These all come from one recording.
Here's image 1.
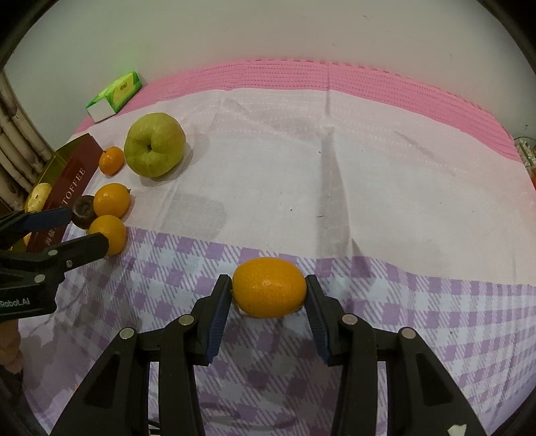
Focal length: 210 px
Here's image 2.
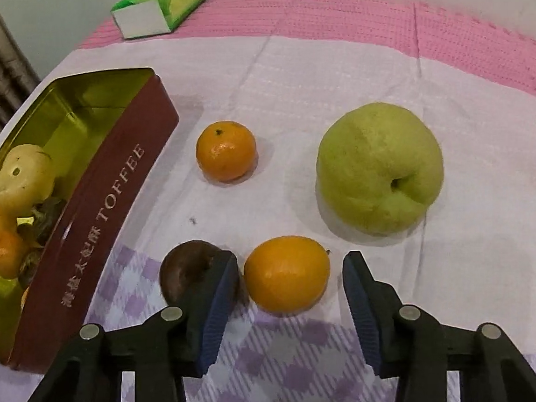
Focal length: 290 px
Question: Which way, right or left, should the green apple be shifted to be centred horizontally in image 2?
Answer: Left

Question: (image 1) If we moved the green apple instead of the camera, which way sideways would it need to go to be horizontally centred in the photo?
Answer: Right

